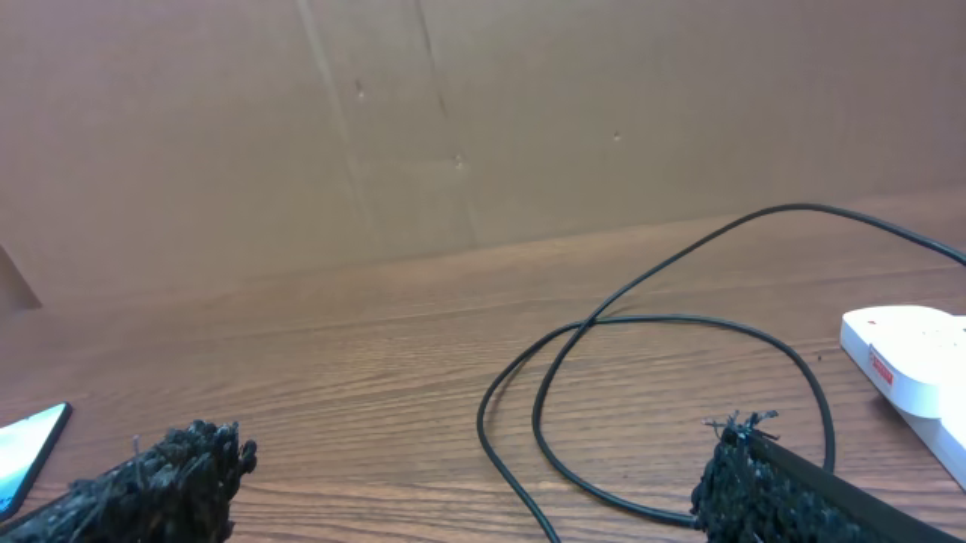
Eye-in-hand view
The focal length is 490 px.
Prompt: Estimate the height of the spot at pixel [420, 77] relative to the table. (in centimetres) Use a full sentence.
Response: Measured up from the table, the spot at pixel [420, 77] is at 22.2cm.

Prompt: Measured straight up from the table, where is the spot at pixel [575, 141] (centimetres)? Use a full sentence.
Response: The spot at pixel [575, 141] is 11.4cm above the table.

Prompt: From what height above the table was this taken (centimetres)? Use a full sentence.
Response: The camera is 25.4cm above the table.

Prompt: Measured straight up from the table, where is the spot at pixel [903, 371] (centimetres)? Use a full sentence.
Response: The spot at pixel [903, 371] is 4.5cm above the table.

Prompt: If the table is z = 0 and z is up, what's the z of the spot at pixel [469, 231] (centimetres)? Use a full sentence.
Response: The spot at pixel [469, 231] is 2.2cm above the table.

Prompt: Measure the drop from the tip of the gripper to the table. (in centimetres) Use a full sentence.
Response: The fingertips are 18.3cm off the table.

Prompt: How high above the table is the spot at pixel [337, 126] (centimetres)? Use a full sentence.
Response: Measured up from the table, the spot at pixel [337, 126] is at 18.8cm.

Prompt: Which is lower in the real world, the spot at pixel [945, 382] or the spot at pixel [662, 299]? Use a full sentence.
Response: The one that's lower is the spot at pixel [662, 299].

